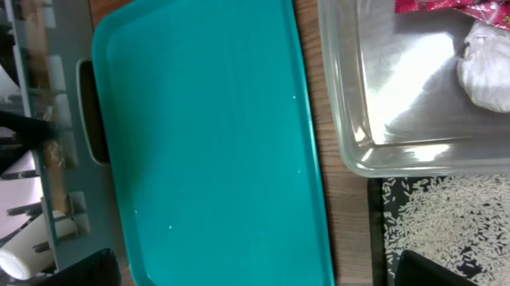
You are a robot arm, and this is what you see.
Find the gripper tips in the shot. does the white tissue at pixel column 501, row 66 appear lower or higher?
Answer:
In the shot, the white tissue at pixel column 501, row 66 appears higher than the gripper tips.
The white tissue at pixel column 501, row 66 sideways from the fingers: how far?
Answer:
Approximately 0.175m to the right.
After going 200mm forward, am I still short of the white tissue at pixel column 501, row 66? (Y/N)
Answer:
N
